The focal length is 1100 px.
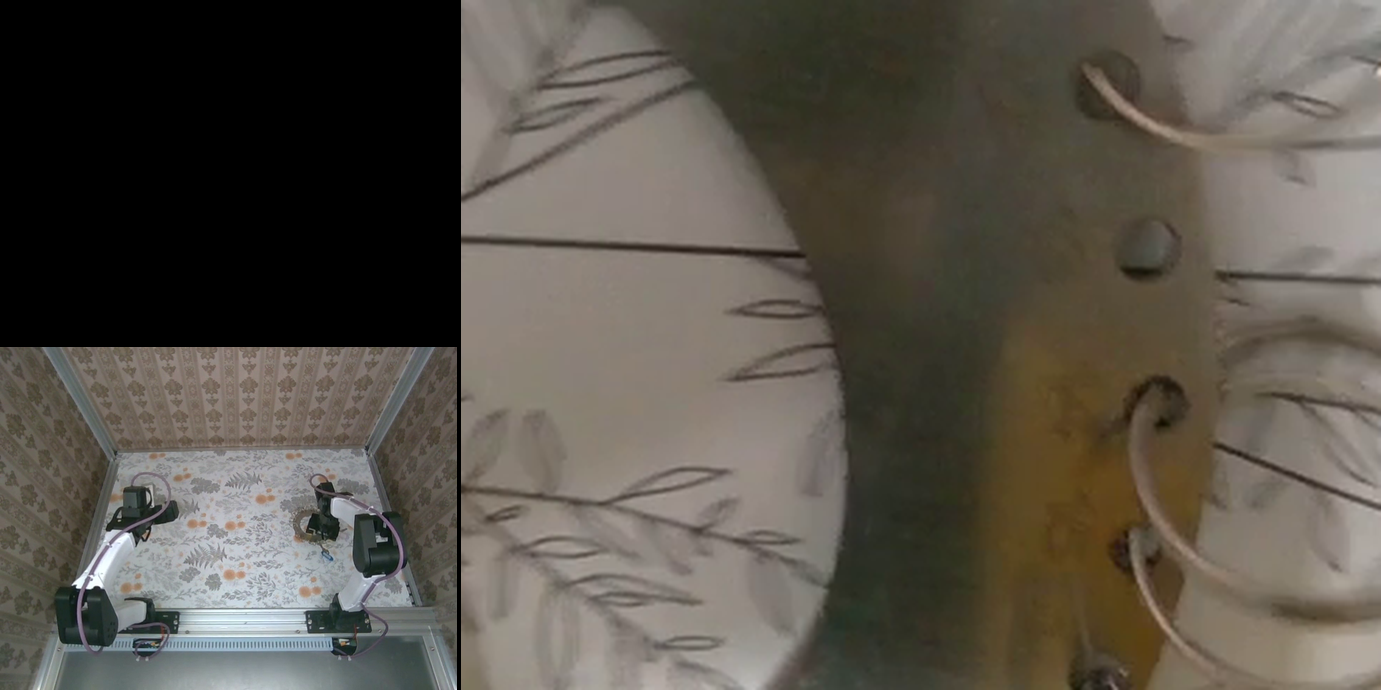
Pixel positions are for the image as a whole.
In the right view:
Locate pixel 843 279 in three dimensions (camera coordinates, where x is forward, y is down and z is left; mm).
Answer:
(78, -5, 6)

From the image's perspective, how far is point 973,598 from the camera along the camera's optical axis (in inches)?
3.43

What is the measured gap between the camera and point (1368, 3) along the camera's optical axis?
7.8 centimetres

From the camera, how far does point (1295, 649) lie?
0.093 m

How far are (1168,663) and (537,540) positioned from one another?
0.171ft

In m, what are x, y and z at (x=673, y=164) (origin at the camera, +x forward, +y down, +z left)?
(0.074, -0.012, 0.017)

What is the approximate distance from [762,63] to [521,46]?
1.6 centimetres

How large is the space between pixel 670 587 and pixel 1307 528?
0.165 ft

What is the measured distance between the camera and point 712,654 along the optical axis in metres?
0.086

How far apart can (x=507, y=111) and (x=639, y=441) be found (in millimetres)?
25

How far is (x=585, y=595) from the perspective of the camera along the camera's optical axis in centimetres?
8.3

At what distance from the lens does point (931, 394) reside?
0.082m

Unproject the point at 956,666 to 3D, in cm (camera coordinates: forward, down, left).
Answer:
(8.9, 2.6, -0.3)

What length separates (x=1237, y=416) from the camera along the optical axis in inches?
3.38

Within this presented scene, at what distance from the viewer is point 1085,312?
3.20 inches

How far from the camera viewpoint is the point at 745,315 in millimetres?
78

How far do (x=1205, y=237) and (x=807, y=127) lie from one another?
2.9 cm

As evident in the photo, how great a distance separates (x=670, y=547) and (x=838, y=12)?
1.62 inches
